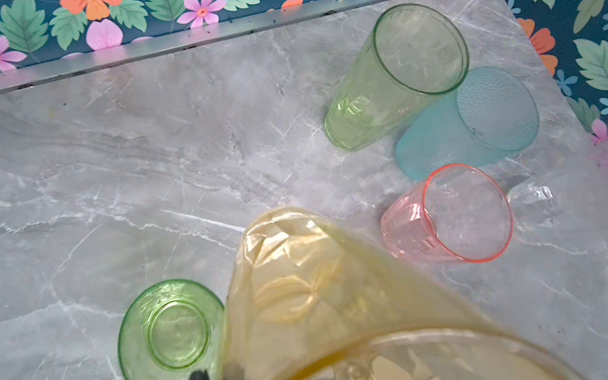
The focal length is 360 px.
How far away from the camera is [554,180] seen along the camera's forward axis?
510 mm

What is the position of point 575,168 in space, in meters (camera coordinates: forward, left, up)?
(0.528, -0.322, 0.025)

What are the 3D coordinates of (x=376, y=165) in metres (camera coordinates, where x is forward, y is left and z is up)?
(0.449, -0.079, 0.027)

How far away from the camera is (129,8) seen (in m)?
0.370

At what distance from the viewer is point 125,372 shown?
227 mm

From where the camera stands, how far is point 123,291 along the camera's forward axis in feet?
1.050

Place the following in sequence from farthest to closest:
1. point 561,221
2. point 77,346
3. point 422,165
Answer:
point 561,221
point 422,165
point 77,346

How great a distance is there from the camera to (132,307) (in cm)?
24.1

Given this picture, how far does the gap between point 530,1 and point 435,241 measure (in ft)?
1.589

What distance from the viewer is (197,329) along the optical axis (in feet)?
1.096

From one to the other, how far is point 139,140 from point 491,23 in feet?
1.667

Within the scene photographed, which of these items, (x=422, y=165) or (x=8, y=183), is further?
(x=422, y=165)

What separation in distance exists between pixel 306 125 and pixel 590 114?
440 millimetres

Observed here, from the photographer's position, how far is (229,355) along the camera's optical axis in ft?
0.279

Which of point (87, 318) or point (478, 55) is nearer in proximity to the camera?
point (87, 318)

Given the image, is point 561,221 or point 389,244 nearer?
point 389,244

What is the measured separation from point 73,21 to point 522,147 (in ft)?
1.499

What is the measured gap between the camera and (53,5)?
320 mm

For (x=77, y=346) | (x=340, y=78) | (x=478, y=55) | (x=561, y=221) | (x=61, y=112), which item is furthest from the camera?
(x=478, y=55)

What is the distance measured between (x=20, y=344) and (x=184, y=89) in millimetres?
295

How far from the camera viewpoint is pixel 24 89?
339mm

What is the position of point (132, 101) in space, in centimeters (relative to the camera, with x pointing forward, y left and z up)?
(37.4, 19.6, 9.5)

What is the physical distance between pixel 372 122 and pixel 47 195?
0.332 m
